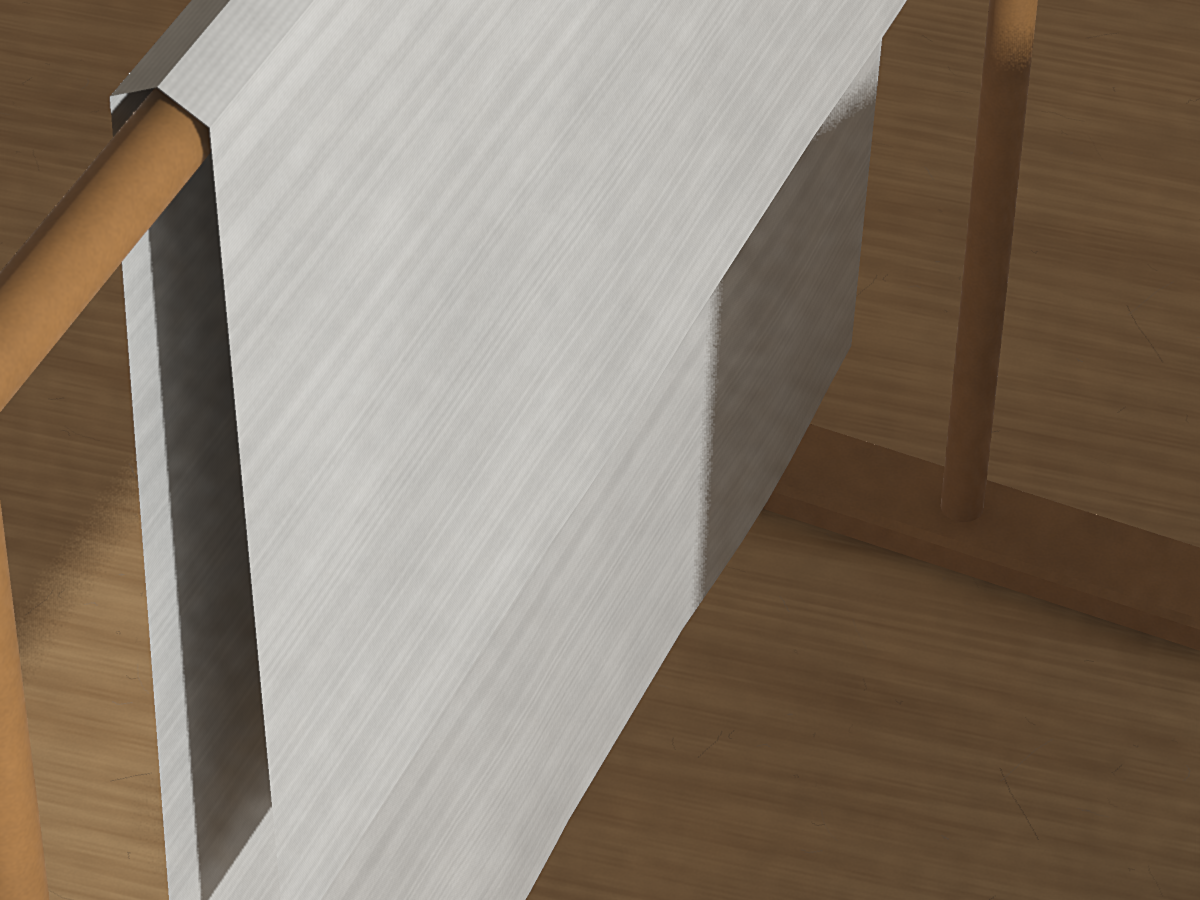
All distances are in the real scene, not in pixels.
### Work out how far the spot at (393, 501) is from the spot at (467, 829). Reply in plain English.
distance from the spot at (393, 501) to the spot at (467, 829) is roughly 18.7 centimeters

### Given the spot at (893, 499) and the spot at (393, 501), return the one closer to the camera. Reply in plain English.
Looking at the spot at (893, 499) and the spot at (393, 501), what sits nearer the lens is the spot at (393, 501).

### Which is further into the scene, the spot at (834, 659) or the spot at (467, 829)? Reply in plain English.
Of the pair the spot at (834, 659) and the spot at (467, 829), the one farther out is the spot at (834, 659).

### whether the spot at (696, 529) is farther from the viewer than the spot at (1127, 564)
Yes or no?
no

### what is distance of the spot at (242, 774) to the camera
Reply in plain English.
The spot at (242, 774) lies at roughly 73.8 centimeters from the camera.

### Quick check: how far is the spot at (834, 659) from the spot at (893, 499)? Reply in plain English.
distance from the spot at (834, 659) to the spot at (893, 499) is roughly 5.5 centimeters

